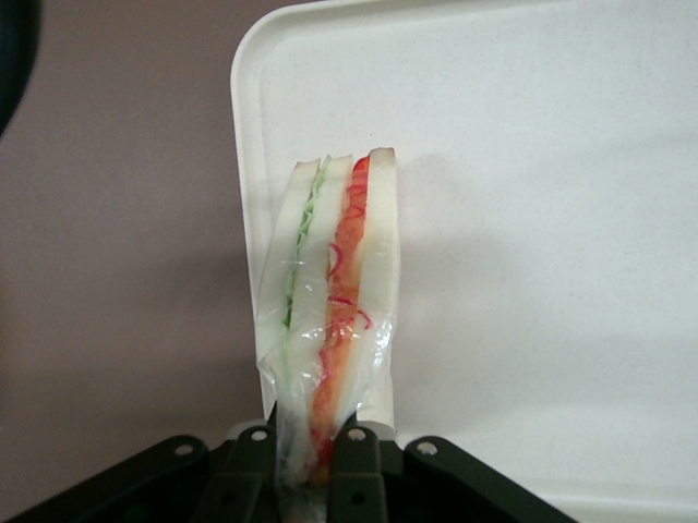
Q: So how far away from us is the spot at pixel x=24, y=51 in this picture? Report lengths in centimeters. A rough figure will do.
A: 24 centimeters.
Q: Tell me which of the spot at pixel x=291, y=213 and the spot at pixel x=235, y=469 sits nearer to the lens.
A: The spot at pixel x=235, y=469.
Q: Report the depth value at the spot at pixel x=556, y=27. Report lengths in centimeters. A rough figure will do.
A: 19 centimeters.
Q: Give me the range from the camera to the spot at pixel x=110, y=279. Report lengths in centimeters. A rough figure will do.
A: 26 centimeters.
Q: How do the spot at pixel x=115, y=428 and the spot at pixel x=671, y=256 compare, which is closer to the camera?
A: The spot at pixel x=671, y=256.
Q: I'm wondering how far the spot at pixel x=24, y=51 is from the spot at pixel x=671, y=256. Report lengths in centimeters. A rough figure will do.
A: 36 centimeters.
